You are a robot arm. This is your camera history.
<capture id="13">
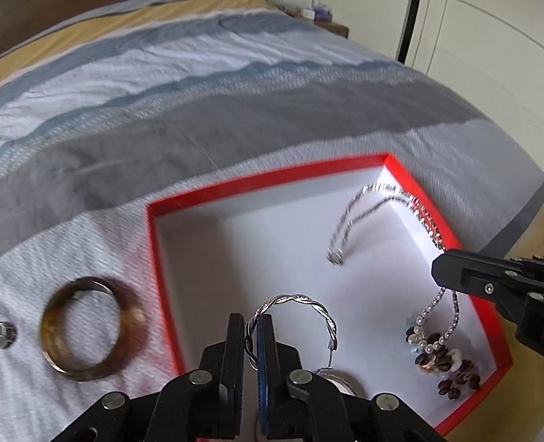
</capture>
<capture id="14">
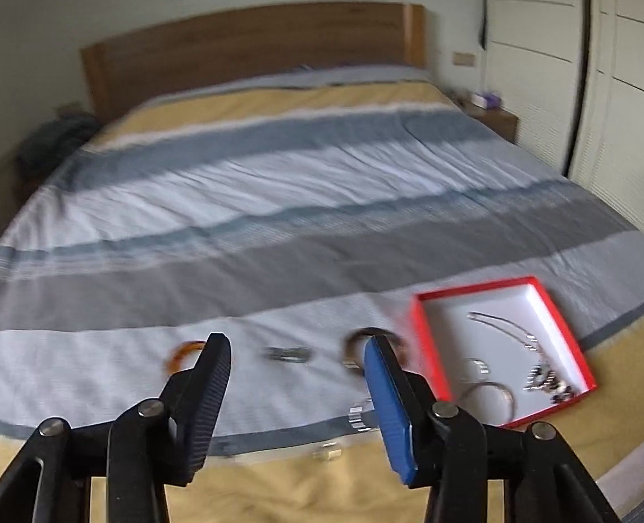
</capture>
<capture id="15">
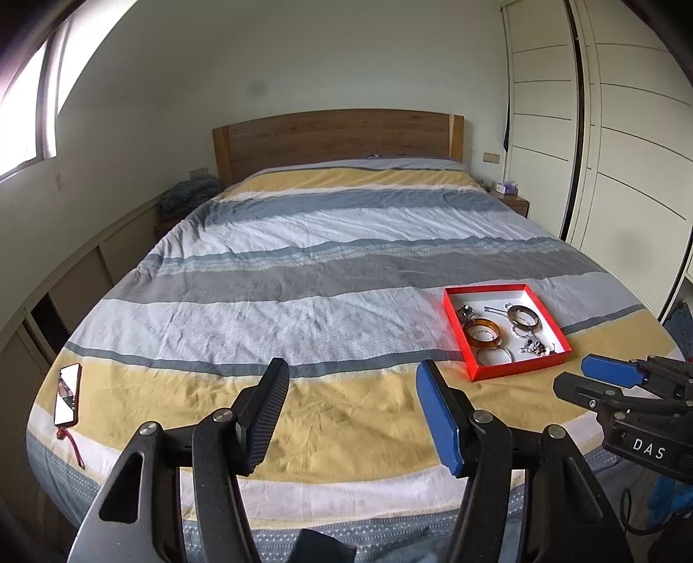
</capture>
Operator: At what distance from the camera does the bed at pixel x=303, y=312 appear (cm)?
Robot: 52.0
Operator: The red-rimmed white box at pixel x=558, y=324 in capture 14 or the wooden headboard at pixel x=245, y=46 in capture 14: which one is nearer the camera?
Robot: red-rimmed white box
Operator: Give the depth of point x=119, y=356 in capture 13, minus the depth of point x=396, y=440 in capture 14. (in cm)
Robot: 6.5
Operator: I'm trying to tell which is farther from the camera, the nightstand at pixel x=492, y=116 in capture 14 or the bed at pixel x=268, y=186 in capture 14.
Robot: nightstand
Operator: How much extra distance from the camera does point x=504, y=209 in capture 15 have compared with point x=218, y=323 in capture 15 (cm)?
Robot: 64.7
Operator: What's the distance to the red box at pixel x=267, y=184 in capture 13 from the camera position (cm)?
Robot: 21.0
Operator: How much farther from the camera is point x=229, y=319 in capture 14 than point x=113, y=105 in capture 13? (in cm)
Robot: 12.9
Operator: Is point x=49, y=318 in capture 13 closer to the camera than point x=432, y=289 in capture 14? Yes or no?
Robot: Yes
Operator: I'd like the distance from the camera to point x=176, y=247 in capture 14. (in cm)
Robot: 61.9
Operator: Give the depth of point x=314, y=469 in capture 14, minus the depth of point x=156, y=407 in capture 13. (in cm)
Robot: 25.4
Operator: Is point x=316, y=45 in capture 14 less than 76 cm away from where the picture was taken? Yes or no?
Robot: No
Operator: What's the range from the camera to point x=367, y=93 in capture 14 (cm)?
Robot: 137.5
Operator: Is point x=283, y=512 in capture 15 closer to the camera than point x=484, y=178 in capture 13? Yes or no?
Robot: Yes
